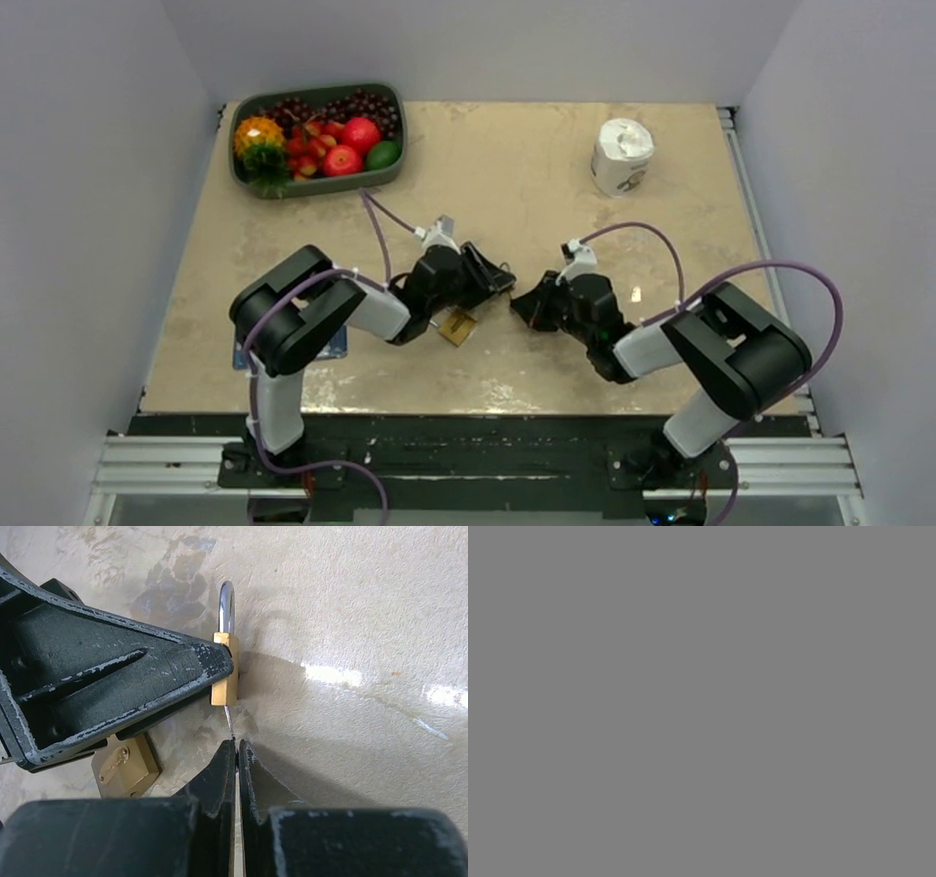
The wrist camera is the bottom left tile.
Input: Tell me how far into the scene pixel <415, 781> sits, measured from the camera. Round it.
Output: 11 centimetres, roughly.
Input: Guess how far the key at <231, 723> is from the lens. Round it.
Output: It's roughly 16 centimetres from the lens.
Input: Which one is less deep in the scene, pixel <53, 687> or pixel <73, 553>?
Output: Looks like pixel <53, 687>.
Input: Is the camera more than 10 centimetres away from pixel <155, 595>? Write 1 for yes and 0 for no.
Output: 1
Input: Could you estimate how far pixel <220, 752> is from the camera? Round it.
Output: Somewhere near 12 centimetres.
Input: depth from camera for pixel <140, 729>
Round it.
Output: Maybe 16 centimetres.
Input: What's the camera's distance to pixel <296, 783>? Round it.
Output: Its depth is about 14 centimetres.
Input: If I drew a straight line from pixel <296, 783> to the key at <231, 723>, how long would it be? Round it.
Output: Just about 5 centimetres.
